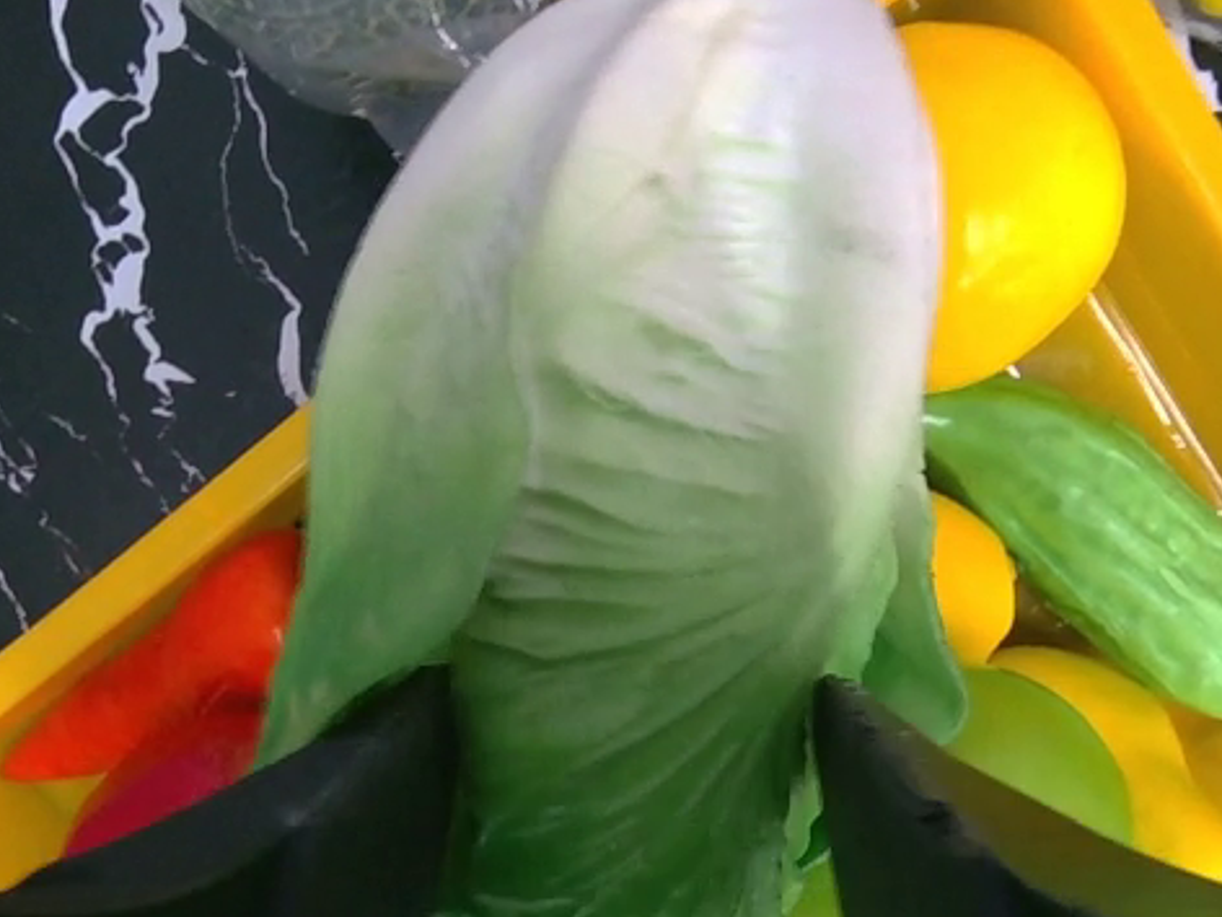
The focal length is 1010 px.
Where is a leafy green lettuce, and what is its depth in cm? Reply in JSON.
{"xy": [648, 454], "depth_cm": 12.0}
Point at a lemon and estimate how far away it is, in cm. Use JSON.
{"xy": [1010, 169], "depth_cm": 20.3}
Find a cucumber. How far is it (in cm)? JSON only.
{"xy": [1114, 545], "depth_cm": 24.6}
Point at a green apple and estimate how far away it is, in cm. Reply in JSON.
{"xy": [1036, 742], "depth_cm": 19.6}
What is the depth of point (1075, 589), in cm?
25.4
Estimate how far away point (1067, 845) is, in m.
0.084
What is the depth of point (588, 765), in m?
0.129
